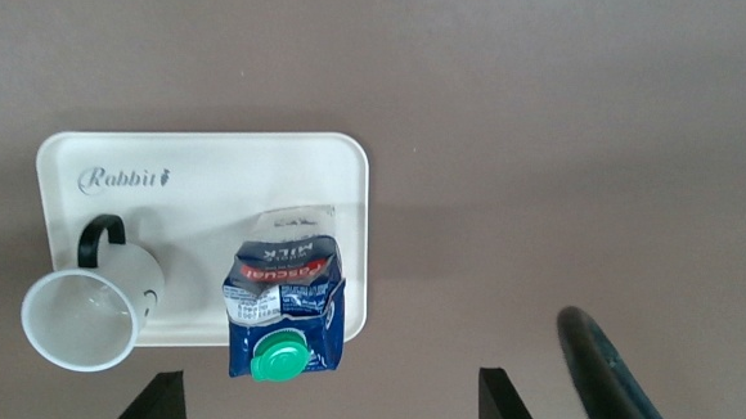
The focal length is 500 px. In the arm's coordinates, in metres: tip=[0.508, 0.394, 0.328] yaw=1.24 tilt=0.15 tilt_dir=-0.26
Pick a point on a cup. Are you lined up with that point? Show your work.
Cup: at (85, 312)
Spot straight below the gripper: (345, 170)
Offset right in the picture ≈ -0.251 m
Offset up in the picture ≈ -0.128 m
Picture right, in the arm's axes = (cos(yaw), sin(yaw)) = (cos(1.24), sin(1.24)) = (0.325, 0.946)
Picture up, in the arm's axes = (-sin(yaw), cos(yaw)) = (-0.946, 0.325)
Move = offset right × picture right + offset up × picture up = -0.251 × (0.325, 0.946) + (-0.128) × (-0.946, 0.325) = (0.040, -0.279) m
Target = tip + move = (0.508, 0.394) + (0.040, -0.279) = (0.548, 0.115) m
Distance to move = √(0.040² + (-0.279)²) = 0.282 m
Lined up (within 0.02 m)? 0.282 ≥ 0.02, so no
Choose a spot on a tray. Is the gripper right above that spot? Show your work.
Tray: at (188, 193)
Spot straight below the gripper: (345, 170)
Offset right in the picture ≈ -0.152 m
Offset up in the picture ≈ -0.020 m
Picture right, in the arm's axes = (cos(yaw), sin(yaw)) = (cos(1.24), sin(1.24)) = (0.325, 0.946)
Picture up, in the arm's axes = (-sin(yaw), cos(yaw)) = (-0.946, 0.325)
Move = offset right × picture right + offset up × picture up = -0.152 × (0.325, 0.946) + (-0.020) × (-0.946, 0.325) = (-0.030, -0.150) m
Target = tip + move = (0.508, 0.394) + (-0.030, -0.150) = (0.478, 0.244) m
Distance to move = √((-0.030)² + (-0.150)²) = 0.153 m
Lined up (within 0.02 m)? 0.153 ≥ 0.02, so no
